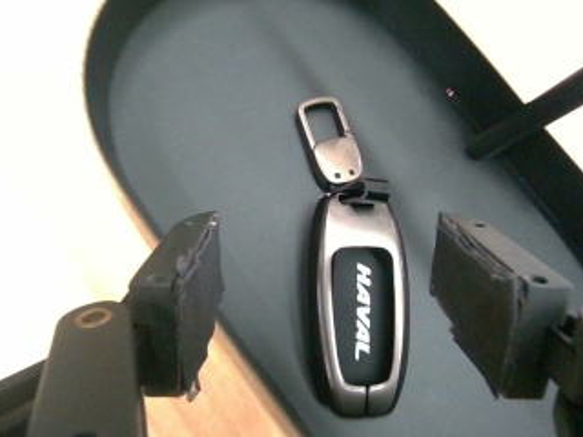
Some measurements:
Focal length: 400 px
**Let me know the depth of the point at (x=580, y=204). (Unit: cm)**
17.4 cm

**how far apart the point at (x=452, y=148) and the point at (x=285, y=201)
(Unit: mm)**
86 mm

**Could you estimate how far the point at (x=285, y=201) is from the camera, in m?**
0.175 m

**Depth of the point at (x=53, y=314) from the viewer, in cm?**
15.4 cm

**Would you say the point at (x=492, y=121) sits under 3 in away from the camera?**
no

